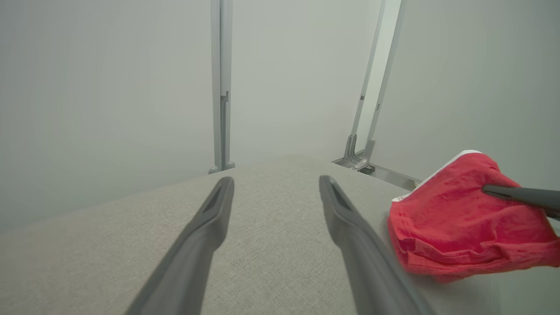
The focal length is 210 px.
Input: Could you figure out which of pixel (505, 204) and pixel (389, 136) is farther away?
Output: pixel (389, 136)
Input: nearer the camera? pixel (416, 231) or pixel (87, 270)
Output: pixel (87, 270)
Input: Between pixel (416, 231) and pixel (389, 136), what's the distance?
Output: around 1038 millimetres
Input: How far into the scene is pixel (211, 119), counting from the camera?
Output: around 697 millimetres
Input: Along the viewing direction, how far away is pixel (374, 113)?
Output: around 1195 millimetres
